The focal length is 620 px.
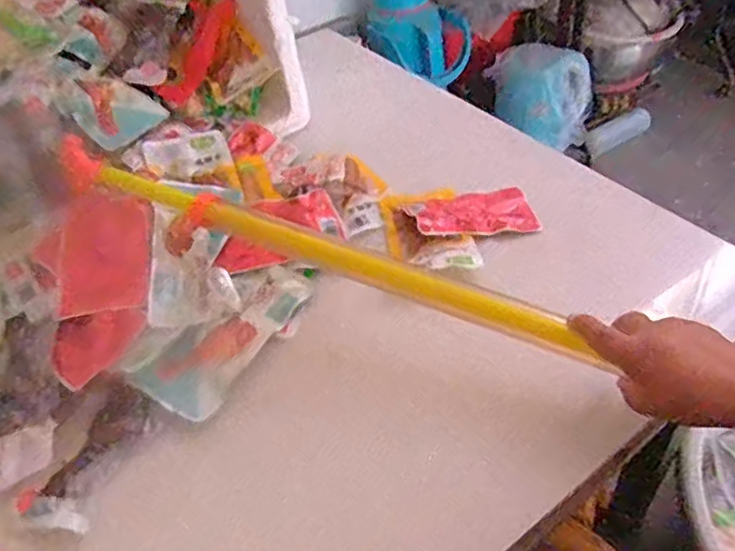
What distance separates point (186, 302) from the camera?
55.3 centimetres

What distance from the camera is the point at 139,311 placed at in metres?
0.548

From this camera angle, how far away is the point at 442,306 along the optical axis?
491mm

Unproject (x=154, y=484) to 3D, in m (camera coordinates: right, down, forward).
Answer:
(-0.154, 0.155, 0.474)

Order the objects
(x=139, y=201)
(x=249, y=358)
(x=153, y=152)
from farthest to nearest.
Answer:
(x=153, y=152)
(x=139, y=201)
(x=249, y=358)

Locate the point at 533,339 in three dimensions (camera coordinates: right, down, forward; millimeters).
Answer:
(130, 50, 468)

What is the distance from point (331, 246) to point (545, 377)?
207 millimetres

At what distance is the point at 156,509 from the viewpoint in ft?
1.513

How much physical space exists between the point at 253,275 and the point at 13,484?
0.787ft

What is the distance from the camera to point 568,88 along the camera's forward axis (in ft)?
4.060

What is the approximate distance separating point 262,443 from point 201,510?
0.063 metres

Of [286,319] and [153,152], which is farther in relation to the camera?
[153,152]

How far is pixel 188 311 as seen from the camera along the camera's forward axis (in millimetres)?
550

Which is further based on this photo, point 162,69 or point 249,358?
point 162,69

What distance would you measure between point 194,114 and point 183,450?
0.398 m

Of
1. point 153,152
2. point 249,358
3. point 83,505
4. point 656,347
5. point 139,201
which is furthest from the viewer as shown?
point 153,152

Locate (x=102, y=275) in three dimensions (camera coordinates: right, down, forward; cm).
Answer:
(-22.8, 0.1, 57.2)

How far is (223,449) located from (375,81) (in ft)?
1.831

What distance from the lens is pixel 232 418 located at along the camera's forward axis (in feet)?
1.658

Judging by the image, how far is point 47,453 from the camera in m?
0.483

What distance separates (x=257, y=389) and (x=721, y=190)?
1314 millimetres

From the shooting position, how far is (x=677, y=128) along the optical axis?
5.054 feet

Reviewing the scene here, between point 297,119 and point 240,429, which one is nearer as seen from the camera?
point 240,429
